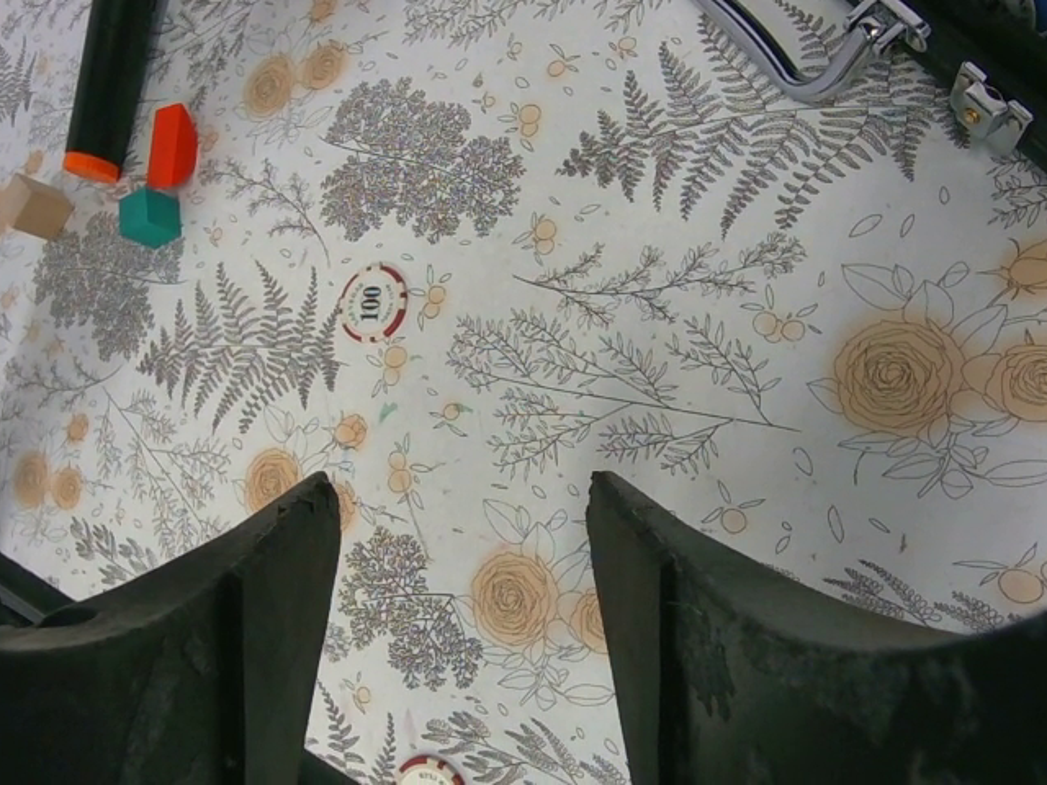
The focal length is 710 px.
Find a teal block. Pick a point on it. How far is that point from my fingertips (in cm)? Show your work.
Where the fingertips would meet: at (462, 487), depth ≈ 14.9 cm
Teal block: at (149, 208), depth ≈ 42.2 cm
Ahead = object depth − fingertip depth = 42.2 − 14.9 = 27.3 cm
Right of the fingertips ≈ -18.9 cm
Down from the fingertips ≈ -13.4 cm
Total distance = √(ahead² + right² + down²) = √(27.3² + (-18.9)² + (-13.4)²) = 35.8 cm
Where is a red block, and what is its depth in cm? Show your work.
Position in the image: (172, 131)
Opposite edges: (169, 187), (179, 104)
Apparent size = √((179 − 169)² + (187 − 104)²) = 84 px
True size ≈ 5.3 cm
Depth = focal length × true size / apparent size = 710 × 5.3 / 84 = 44.8 cm
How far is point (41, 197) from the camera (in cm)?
48.1
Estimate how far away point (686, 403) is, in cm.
28.3
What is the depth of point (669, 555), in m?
0.096
